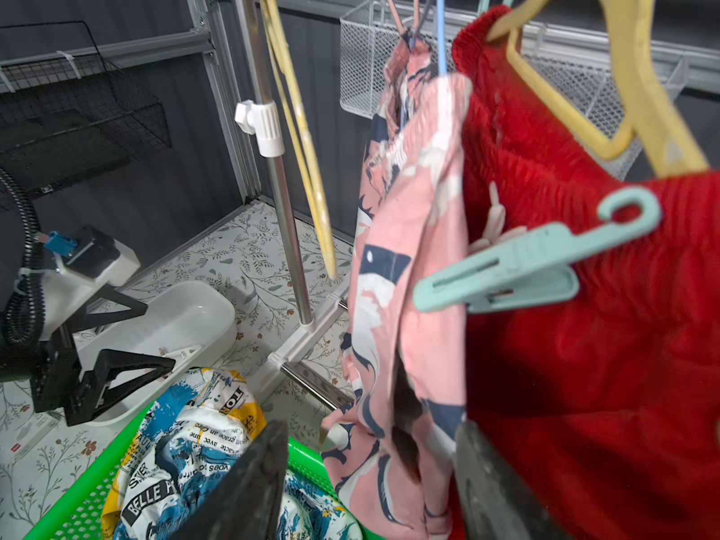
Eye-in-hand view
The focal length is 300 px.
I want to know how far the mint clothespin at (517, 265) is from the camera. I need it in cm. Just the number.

9.7

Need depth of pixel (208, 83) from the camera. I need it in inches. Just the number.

28.9

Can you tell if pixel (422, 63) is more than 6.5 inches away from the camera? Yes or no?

yes

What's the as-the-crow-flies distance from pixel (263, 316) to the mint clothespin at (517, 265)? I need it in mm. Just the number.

602

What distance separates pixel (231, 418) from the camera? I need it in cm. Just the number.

36.2

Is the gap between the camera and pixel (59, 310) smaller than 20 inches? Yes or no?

yes

